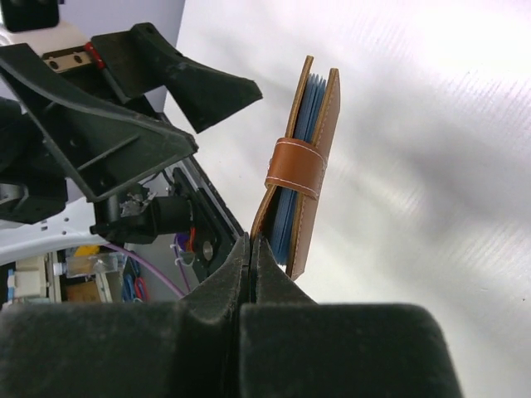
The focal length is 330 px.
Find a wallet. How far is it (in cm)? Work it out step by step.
Position in the image: (284, 219)
Endpoints: (270, 160), (324, 173)
Span in pixels = √((324 - 270)² + (173 - 160)²) = 56 px
Real span ≈ 2.6 cm
Depth = focal length · real span / span in pixels = 330 · 2.6 / 56 = 15.3 cm
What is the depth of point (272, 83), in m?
0.368
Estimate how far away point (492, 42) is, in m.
0.194
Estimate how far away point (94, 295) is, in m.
2.303
